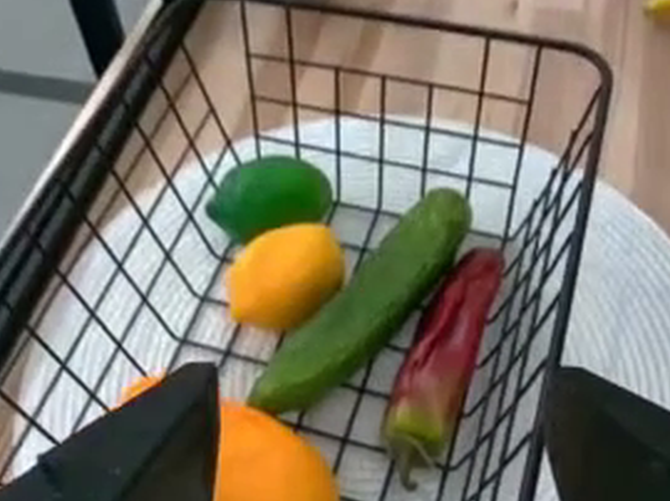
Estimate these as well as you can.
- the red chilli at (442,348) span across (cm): 3
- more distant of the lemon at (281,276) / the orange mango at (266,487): lemon
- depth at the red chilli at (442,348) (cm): 38
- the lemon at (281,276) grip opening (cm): 6
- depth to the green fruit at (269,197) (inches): 17
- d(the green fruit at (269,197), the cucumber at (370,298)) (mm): 85
